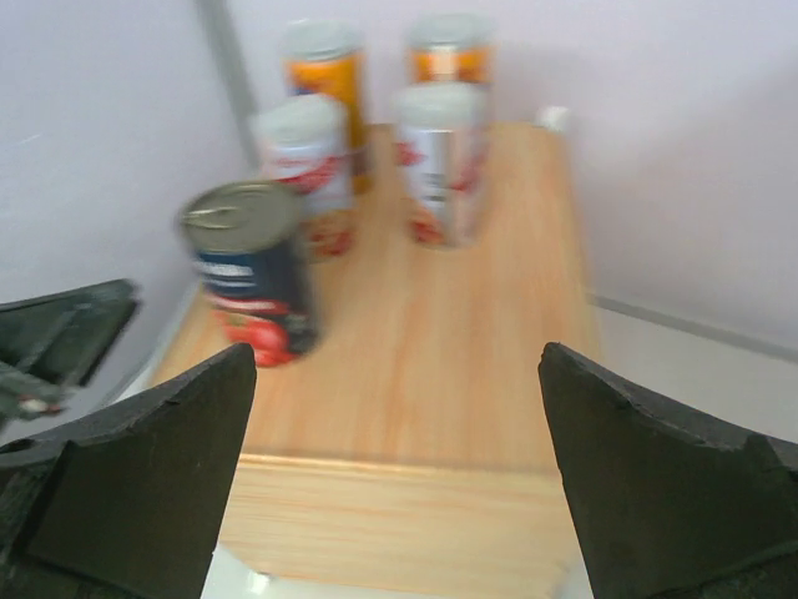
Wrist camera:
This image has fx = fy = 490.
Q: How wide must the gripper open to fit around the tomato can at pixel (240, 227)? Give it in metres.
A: Maybe 0.063 metres.
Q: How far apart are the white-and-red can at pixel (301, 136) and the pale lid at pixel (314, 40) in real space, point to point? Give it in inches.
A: It's about 4.0 inches.
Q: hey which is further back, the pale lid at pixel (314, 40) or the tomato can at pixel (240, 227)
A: The pale lid is further.
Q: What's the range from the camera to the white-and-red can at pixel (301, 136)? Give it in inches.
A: About 13.1 inches.
